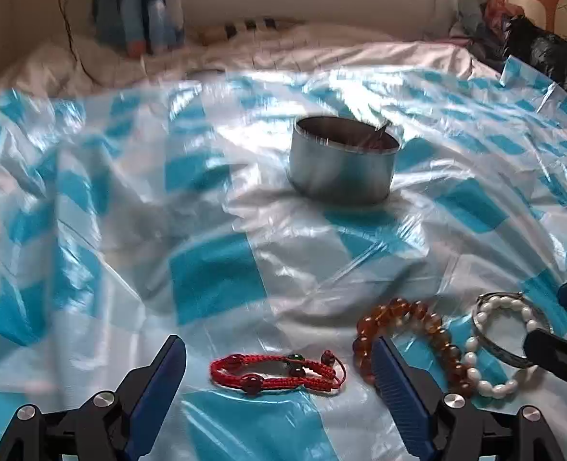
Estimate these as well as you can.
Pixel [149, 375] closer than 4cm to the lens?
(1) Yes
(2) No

(2)

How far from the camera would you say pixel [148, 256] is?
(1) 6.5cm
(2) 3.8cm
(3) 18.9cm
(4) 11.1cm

(3)

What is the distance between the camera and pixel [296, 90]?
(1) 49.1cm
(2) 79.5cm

(1)

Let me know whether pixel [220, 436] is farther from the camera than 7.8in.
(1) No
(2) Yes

(1)

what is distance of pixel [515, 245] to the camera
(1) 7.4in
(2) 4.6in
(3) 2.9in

(1)

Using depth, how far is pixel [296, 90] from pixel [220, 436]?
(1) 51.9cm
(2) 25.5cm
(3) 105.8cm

(1)

